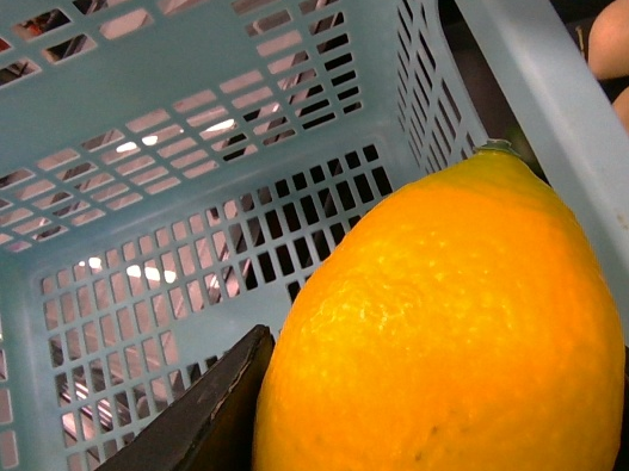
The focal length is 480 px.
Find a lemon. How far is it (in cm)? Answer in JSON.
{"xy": [454, 352], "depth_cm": 6.4}
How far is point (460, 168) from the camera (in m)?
0.08
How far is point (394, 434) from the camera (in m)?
0.06
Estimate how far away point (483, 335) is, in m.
0.06
